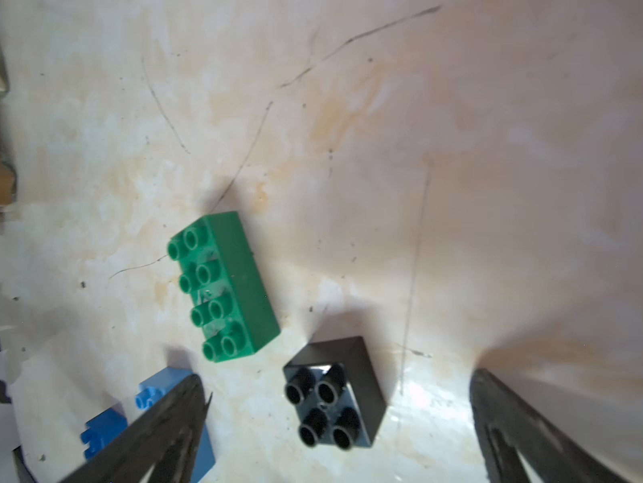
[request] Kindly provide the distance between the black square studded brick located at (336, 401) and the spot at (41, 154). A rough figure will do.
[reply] around 330mm
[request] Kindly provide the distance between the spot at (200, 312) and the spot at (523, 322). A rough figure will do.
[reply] around 132mm
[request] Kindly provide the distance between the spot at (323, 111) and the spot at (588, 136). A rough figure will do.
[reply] around 85mm
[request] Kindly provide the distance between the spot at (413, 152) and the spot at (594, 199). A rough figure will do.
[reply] around 52mm
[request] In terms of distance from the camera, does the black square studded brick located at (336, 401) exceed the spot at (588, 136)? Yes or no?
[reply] yes
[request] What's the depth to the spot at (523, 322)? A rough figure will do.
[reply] around 84mm
